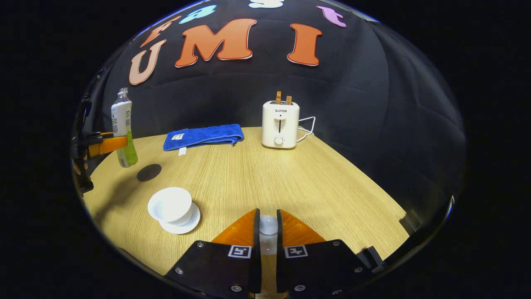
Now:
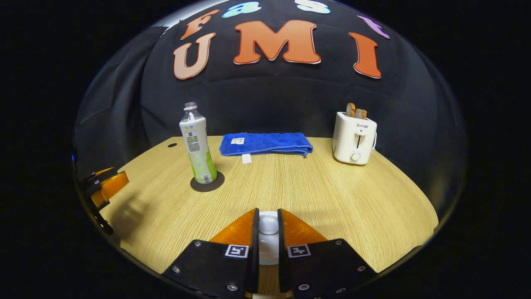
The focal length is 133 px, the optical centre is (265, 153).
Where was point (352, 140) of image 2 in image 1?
[273, 125]
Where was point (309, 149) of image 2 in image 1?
[239, 138]
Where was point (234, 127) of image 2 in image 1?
[179, 125]
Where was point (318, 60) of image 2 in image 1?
[249, 55]
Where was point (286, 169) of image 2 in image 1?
[211, 157]
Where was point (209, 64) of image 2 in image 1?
[156, 69]
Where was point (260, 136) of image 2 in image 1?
[198, 130]
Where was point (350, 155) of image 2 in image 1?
[273, 140]
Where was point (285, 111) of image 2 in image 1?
[219, 105]
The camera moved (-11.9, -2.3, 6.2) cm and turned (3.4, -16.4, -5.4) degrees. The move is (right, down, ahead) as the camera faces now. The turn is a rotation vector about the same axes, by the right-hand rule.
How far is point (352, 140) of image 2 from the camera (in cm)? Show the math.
In image 1: (273, 125)
Lens distortion: too large to triangulate
Depth ≈ 36.7 cm
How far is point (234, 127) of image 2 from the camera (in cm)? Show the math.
In image 1: (179, 125)
Lens distortion: too large to triangulate
Depth ≈ 65.2 cm
